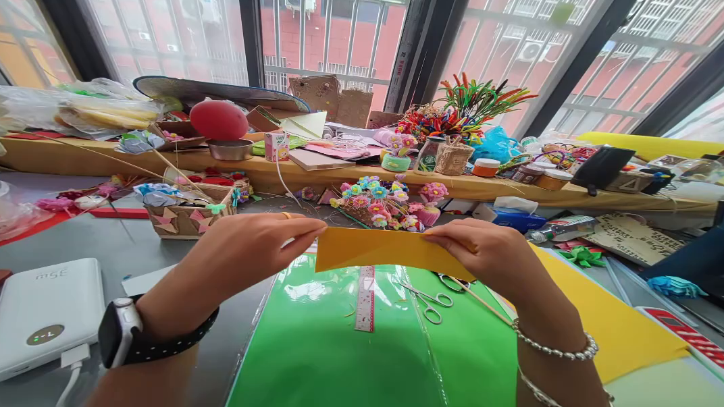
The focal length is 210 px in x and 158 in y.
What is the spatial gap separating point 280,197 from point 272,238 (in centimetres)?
45.6

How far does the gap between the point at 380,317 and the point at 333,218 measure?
0.289 m

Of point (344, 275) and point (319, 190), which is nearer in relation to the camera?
point (344, 275)

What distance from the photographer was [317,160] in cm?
53.5

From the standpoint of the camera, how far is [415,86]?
36.65 inches

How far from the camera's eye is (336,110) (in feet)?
3.229

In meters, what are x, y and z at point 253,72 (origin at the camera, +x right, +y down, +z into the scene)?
(-0.466, -0.747, 0.856)

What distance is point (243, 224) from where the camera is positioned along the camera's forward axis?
14.9 centimetres

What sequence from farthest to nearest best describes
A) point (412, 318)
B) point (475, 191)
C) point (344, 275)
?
point (475, 191)
point (344, 275)
point (412, 318)

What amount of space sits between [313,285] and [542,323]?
10.78 inches

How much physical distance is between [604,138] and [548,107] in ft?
1.365

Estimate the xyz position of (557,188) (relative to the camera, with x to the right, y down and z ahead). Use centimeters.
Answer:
(51.5, -5.6, 58.4)

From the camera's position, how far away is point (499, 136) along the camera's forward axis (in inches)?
27.71

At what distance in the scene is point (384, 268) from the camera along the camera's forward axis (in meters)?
0.391

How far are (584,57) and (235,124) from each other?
4.612 feet

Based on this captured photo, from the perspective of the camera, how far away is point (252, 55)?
0.816 meters

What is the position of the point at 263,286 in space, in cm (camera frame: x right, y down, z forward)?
(-14.7, 16.3, 32.1)

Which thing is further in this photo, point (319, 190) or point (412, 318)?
point (319, 190)

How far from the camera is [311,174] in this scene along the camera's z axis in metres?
0.530

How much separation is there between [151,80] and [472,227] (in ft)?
3.462

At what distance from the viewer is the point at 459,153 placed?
21.61 inches

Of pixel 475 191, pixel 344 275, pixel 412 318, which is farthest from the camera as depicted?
pixel 475 191
